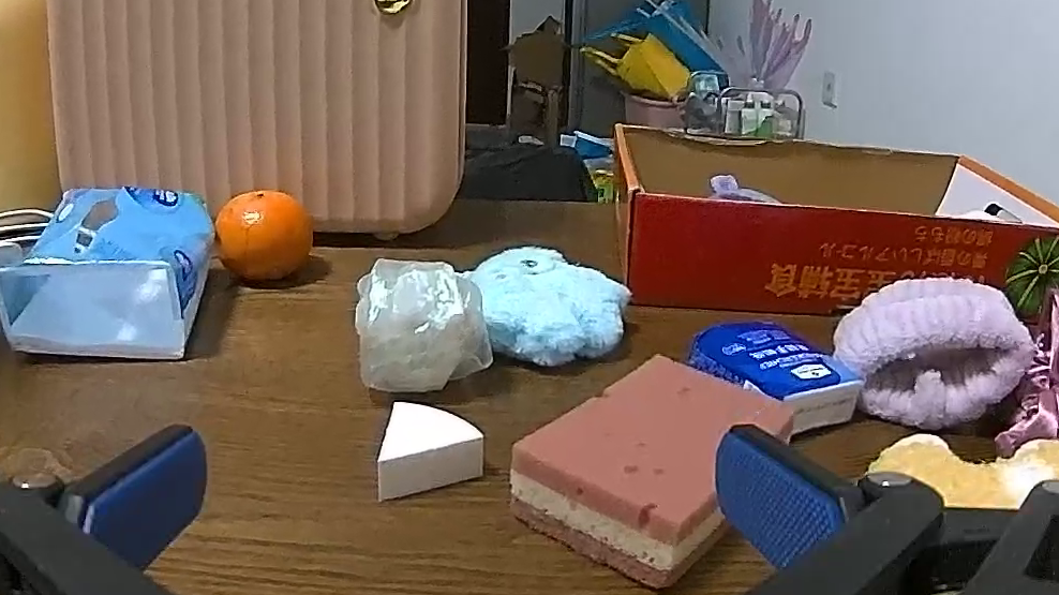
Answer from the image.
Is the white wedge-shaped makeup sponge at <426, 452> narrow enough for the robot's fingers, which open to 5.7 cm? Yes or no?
Yes.
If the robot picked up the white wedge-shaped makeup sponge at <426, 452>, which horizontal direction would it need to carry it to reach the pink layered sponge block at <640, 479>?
right
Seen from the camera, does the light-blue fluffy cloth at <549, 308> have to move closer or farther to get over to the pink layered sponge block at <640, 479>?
closer
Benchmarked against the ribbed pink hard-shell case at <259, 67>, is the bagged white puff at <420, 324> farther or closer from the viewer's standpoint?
closer
